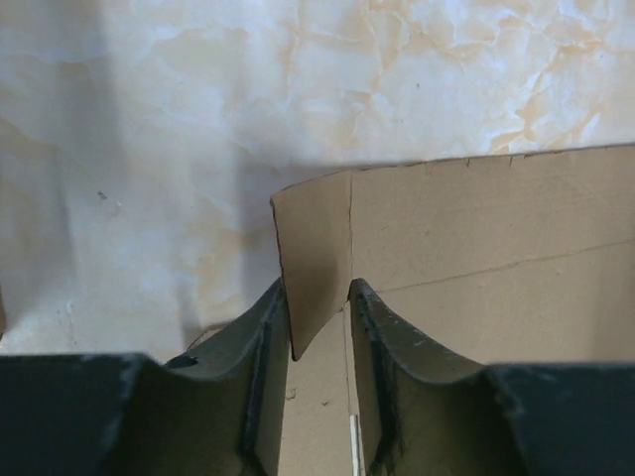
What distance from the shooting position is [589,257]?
234mm

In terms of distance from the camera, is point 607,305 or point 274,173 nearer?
point 274,173

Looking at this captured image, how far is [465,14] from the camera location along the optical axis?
175 mm

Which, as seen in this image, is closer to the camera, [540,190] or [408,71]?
[408,71]

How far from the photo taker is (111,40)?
130mm

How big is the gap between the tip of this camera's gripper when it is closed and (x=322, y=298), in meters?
0.008

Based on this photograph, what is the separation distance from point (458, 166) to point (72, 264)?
17.0 centimetres

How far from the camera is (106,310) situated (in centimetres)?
14.5

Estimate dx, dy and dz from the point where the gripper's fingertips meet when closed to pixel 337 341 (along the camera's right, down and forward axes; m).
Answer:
(0.006, 0.029, 0.033)

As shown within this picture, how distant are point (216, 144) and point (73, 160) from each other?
0.161 feet

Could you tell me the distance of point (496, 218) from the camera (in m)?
0.20

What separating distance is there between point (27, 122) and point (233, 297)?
94 mm

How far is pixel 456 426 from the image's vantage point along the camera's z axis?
1.60 inches

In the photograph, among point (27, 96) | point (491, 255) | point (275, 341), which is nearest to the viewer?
point (275, 341)

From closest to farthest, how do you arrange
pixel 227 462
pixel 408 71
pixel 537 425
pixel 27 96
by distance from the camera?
pixel 537 425 < pixel 227 462 < pixel 27 96 < pixel 408 71

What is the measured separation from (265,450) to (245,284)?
0.09 m

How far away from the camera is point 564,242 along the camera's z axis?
223 mm

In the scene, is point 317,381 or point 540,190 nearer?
point 317,381

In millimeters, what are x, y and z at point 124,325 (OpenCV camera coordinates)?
(-76, 34, 148)

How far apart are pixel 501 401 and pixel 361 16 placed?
0.17 metres

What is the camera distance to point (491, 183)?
0.20 m

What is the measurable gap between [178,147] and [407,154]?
9.9 centimetres

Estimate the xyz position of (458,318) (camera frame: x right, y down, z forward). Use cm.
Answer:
(7.3, 4.3, 20.6)

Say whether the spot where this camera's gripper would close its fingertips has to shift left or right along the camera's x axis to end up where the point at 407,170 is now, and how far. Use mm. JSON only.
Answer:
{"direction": "right", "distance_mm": 38}

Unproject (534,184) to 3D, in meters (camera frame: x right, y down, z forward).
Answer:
(0.114, -0.029, 0.208)

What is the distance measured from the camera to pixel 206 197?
0.494 ft

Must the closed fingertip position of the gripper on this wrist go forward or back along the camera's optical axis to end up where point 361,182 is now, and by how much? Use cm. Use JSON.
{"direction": "forward", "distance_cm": 2.3}
